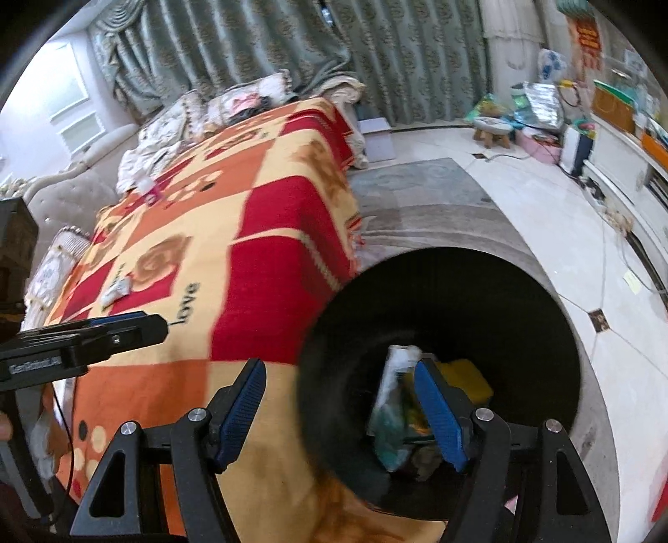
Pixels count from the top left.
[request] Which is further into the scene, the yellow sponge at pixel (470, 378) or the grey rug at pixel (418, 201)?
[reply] It would be the grey rug.
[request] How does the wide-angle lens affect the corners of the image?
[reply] They are darkened
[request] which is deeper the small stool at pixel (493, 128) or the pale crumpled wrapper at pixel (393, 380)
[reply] Looks like the small stool.
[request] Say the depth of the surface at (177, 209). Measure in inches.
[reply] Estimated at 15.4 inches.
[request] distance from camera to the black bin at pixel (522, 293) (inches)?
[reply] Its depth is about 6.5 inches.
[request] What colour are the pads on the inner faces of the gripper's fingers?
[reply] Blue
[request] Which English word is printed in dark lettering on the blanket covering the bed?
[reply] Love
